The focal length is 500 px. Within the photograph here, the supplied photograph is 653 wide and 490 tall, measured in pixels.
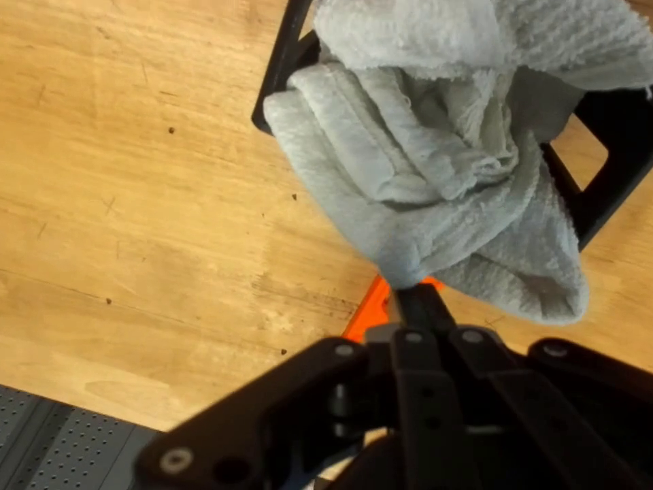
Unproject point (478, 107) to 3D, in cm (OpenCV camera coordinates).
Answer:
(5.1, -4.6, 16.9)

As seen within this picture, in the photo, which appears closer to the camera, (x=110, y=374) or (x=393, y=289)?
(x=393, y=289)

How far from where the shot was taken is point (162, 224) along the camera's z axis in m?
0.37

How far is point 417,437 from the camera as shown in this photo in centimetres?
8.4

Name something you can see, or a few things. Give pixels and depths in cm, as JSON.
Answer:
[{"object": "box", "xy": [644, 126], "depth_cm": 17.0}, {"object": "towel", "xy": [430, 150], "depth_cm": 15.9}]

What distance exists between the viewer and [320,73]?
0.549ft

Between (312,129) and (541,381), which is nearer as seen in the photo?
(541,381)

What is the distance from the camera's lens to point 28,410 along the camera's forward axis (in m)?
1.00

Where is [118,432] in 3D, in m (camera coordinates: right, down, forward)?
(-0.468, 0.421, 1.117)

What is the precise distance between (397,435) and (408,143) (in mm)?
97

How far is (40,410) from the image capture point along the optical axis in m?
1.00

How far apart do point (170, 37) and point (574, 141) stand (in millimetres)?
251

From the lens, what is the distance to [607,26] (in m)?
0.13

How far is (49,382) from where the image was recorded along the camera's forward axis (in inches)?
19.11

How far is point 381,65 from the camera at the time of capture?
15.7 centimetres

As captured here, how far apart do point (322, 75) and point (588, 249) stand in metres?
0.25

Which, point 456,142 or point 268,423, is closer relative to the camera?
point 268,423

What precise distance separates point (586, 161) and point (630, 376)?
0.749ft
